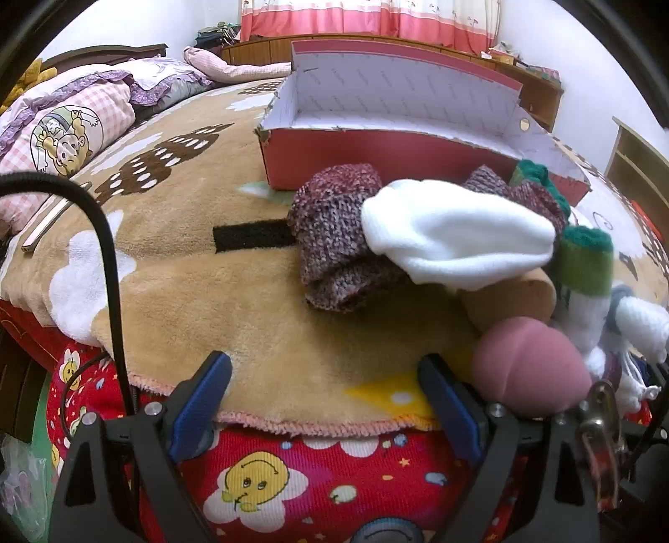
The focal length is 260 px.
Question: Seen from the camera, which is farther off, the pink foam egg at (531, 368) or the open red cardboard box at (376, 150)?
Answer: The open red cardboard box.

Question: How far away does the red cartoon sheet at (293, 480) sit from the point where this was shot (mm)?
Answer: About 76 millimetres.

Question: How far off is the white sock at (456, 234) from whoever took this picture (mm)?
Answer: About 63 millimetres.

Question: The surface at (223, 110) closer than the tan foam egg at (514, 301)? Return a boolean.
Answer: False

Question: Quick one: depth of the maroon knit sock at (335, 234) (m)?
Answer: About 0.092 metres.

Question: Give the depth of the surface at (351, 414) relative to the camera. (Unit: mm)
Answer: About 90 millimetres.

